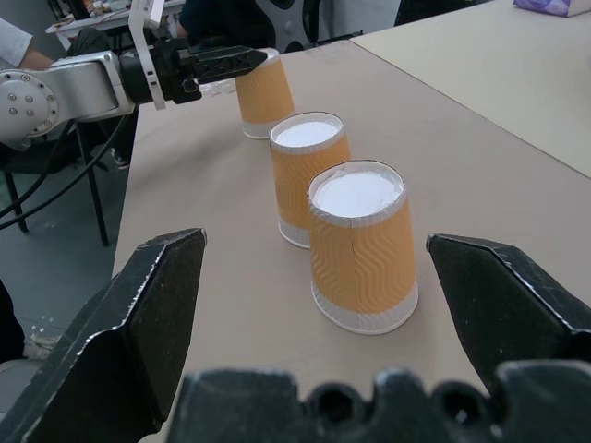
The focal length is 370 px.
Query: Give me the range from the camera to the cups at pixel (359, 249). I need it in mm.
Result: 187 millimeters.
Query: What's the z-distance of pixel (470, 139) from the camera in mm?
Result: 370 millimeters.
Query: Need depth of pixel (154, 186) from the camera. I need it in mm.
Result: 396 millimeters.
Query: Could you check if pixel (343, 80) is closer to the camera than 700 millimeters?
Result: Yes.
